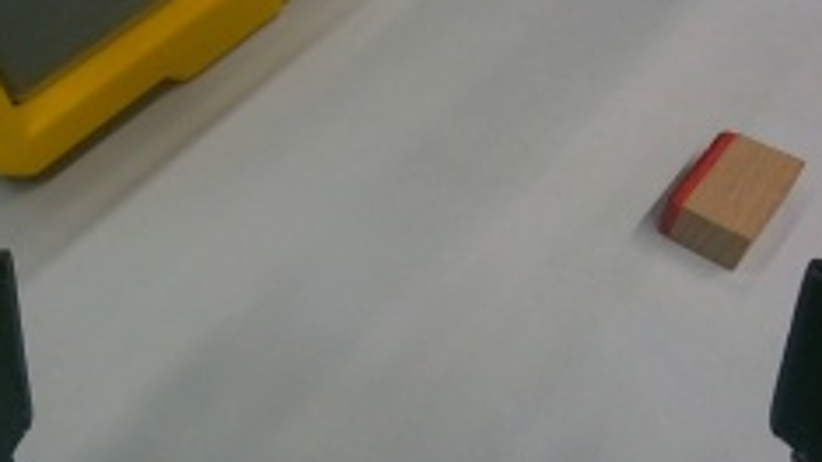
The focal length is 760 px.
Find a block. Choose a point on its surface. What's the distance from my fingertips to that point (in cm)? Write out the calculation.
Where the fingertips would meet: pixel (393, 306), depth ≈ 11.4 cm
Block: pixel (732, 197), depth ≈ 21.0 cm
Ahead = object depth − fingertip depth = 21.0 − 11.4 = 9.6 cm
Right of the fingertips ≈ 10.3 cm
Down from the fingertips ≈ -2.4 cm
Straight-line distance = √(ahead² + right² + down²) = √(9.6² + 10.3² + (-2.4)²) = 14.3 cm
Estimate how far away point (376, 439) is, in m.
0.197
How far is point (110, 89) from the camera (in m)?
0.256
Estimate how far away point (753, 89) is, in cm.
25.3
